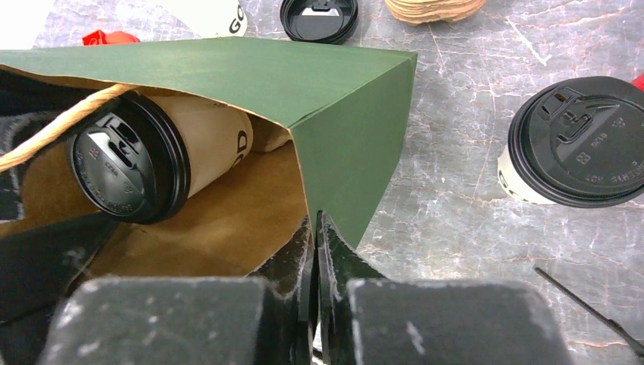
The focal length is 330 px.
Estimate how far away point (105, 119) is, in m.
0.187
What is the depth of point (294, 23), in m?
0.404
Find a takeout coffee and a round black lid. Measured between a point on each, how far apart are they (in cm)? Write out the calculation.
Takeout coffee: at (148, 155), depth ≈ 18.9 cm
Round black lid: at (576, 140), depth ≈ 21.3 cm
Offset across the image ≈ 26.8 cm
Depth offset = 21.3 − 18.9 = 2.4 cm
Total distance = √(offset across the image² + depth offset²) = √(26.8² + 2.4²) = 26.9 cm
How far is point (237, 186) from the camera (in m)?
0.288
